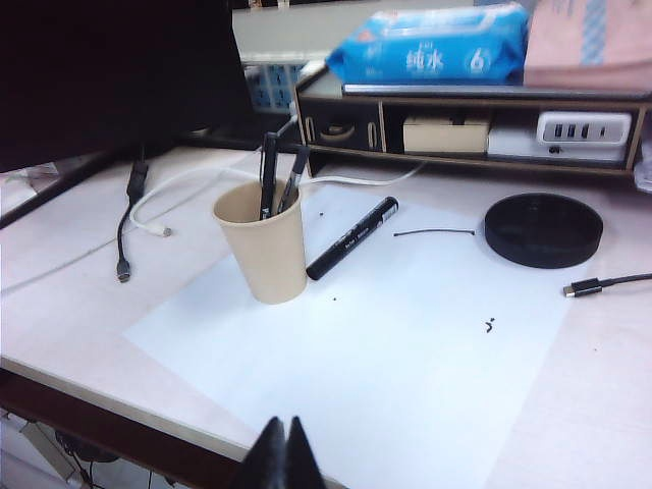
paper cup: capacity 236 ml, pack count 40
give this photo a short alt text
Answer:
a cluttered desk with a cup of pens, a black marker and a few cables.
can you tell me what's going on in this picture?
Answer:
it's a desk with a sheet of white paper holding a paper cup of pens, a black marker and a round black object, with cables around and a low shelf behind.
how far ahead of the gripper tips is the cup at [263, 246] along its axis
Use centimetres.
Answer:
25.0 cm.
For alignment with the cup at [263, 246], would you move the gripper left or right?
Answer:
Left.
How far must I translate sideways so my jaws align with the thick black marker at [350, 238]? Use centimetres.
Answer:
Right: 2.1 cm.
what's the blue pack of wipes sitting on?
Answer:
on top of the low desk shelf
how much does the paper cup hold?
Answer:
236 ml
